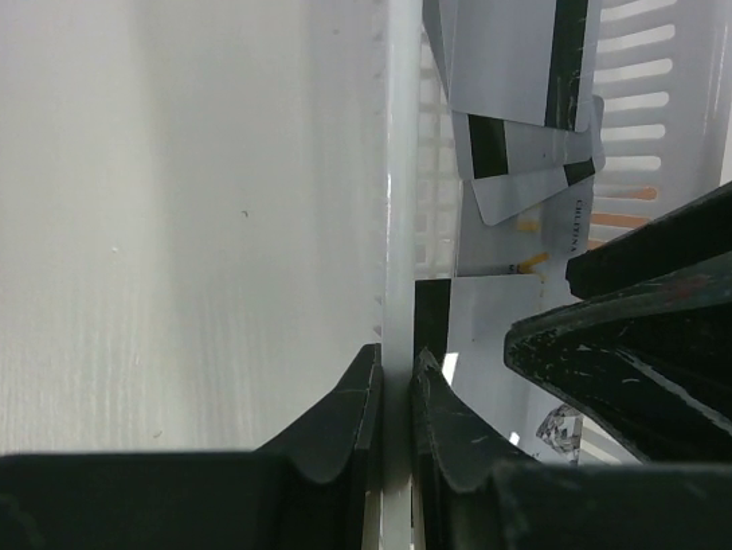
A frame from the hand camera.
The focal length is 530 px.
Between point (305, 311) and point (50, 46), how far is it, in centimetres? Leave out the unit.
15.6
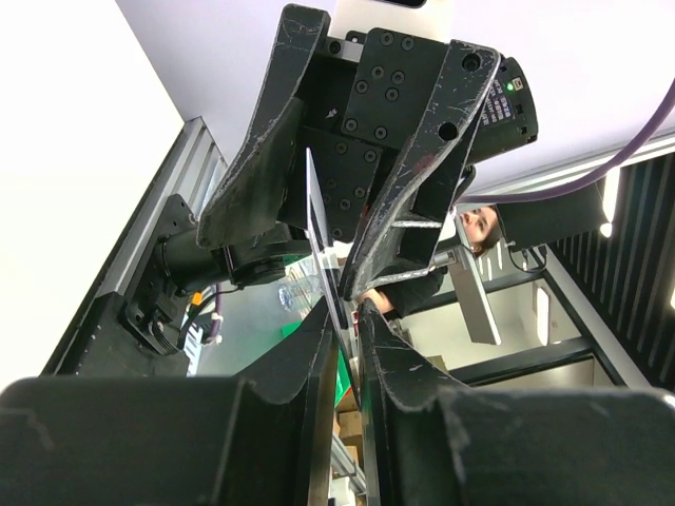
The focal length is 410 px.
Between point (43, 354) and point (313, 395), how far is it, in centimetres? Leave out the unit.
27.7
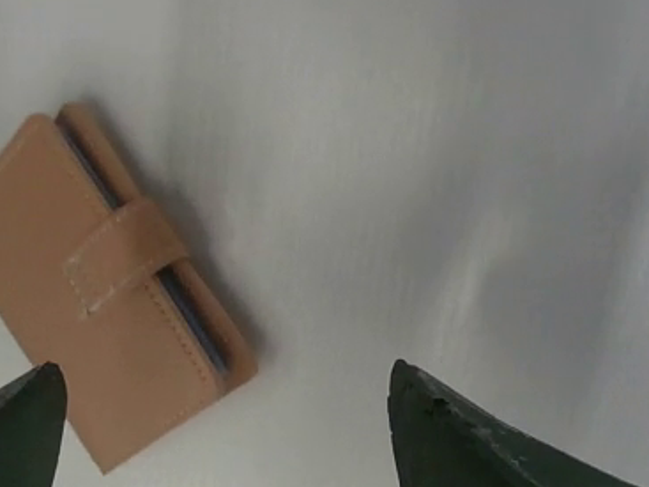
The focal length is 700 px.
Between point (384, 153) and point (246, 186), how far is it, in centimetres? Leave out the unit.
4.3
